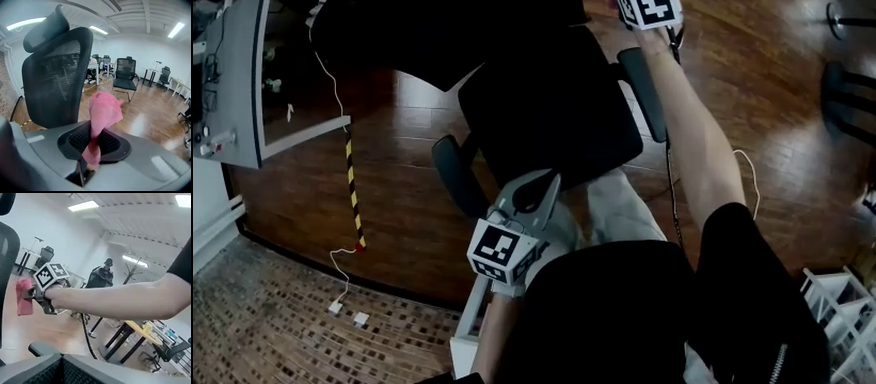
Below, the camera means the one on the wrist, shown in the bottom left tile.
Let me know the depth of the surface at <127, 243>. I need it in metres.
4.41 metres.
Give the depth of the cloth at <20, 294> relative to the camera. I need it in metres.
0.40 metres.
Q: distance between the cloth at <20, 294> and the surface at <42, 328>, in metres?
1.33 metres.
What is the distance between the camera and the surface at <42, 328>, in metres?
1.52 metres.
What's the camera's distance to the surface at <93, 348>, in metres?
1.87 metres.
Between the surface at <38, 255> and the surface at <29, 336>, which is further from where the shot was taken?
The surface at <38, 255>.
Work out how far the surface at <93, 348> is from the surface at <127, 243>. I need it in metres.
3.81 metres.
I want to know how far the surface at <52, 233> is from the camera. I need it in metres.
3.57 metres.
